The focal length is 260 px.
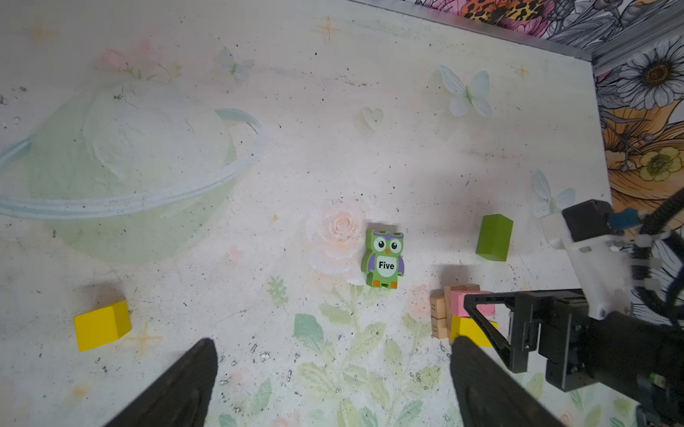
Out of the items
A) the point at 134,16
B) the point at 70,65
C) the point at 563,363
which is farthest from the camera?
the point at 134,16

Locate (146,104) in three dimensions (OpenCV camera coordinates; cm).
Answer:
(-22.4, -11.7, 29.1)

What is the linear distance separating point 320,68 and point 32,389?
44.7 centimetres

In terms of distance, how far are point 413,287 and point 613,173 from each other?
22.65 inches

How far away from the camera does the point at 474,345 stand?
8.8cm

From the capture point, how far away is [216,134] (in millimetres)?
312

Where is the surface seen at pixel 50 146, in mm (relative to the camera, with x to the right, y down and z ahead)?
(-301, -65, 260)

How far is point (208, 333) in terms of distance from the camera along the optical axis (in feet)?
0.95

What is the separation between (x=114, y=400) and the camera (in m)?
0.26

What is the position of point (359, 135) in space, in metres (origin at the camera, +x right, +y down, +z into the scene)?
(0.024, -0.105, 0.371)

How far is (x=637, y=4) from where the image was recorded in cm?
47.7

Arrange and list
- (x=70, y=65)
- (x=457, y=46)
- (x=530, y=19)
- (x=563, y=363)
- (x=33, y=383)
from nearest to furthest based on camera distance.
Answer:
(x=563, y=363), (x=33, y=383), (x=70, y=65), (x=457, y=46), (x=530, y=19)

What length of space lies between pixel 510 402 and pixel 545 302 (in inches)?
8.38

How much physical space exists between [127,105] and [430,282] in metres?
0.43

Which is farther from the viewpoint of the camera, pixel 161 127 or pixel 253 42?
pixel 253 42

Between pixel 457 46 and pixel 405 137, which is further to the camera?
pixel 457 46

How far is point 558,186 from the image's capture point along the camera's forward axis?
488 millimetres

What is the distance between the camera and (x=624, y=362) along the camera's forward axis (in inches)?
7.97

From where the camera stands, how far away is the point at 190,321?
0.29 m

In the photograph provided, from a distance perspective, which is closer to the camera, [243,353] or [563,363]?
[563,363]

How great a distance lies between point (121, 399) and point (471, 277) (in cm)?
45.0

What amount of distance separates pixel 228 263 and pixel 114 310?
0.11m

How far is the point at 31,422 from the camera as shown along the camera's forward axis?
23.9 centimetres
